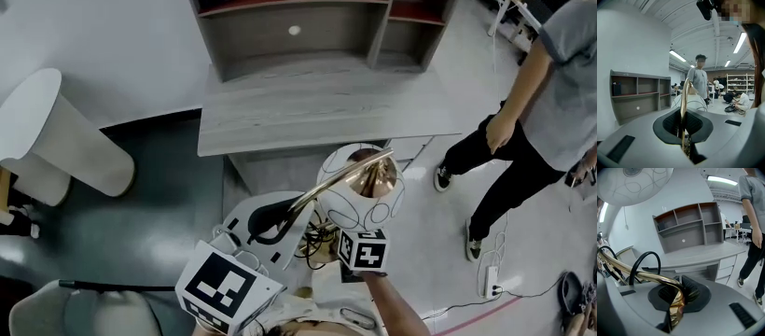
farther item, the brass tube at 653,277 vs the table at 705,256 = the table
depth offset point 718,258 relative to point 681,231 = -14.6 inches
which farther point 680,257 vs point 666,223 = point 666,223
